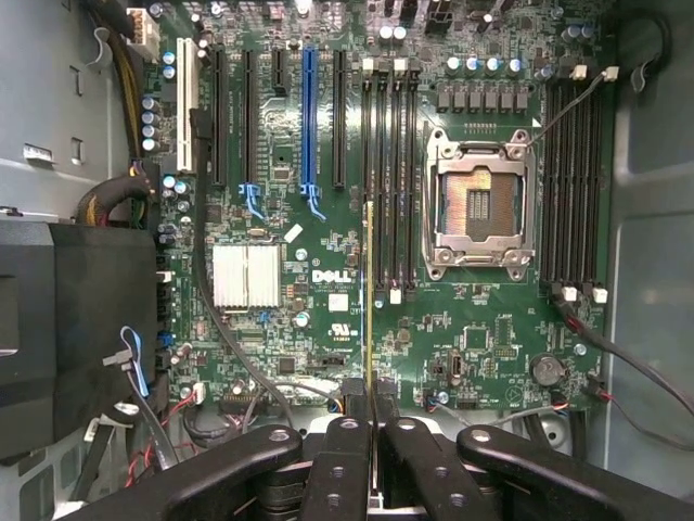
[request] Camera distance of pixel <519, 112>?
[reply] 28.8 cm
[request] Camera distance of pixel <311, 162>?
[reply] 28.8 cm
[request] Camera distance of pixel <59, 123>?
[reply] 22.2 cm
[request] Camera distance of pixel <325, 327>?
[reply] 30.1 cm
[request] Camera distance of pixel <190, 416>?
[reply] 30.6 cm
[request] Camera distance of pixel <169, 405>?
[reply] 30.5 cm
